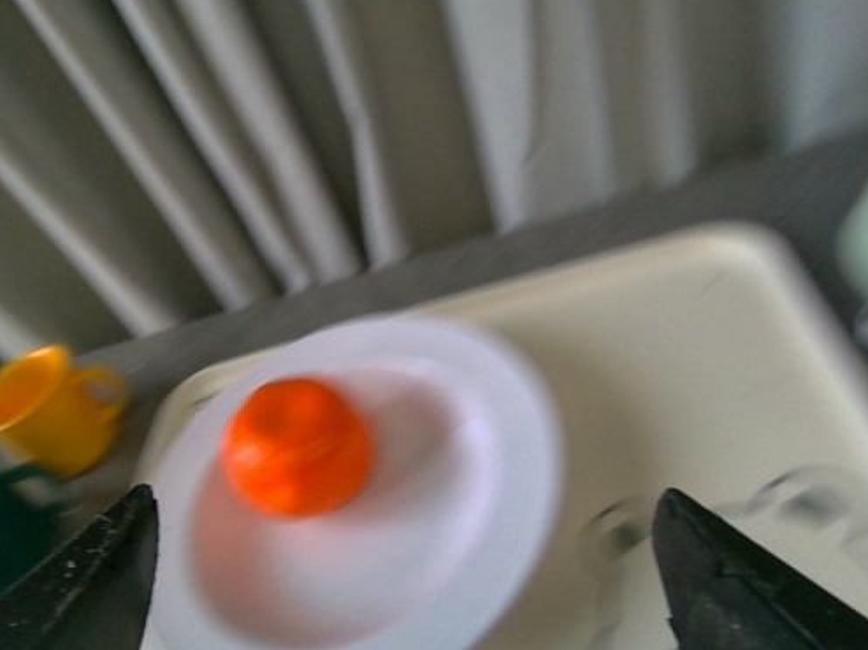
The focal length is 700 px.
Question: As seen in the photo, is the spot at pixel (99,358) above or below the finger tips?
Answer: Above

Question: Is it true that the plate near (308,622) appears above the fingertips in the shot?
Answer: No

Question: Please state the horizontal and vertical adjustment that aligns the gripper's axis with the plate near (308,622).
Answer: Left: 28 millimetres, down: 208 millimetres

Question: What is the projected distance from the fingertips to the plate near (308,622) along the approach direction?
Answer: ~147 millimetres

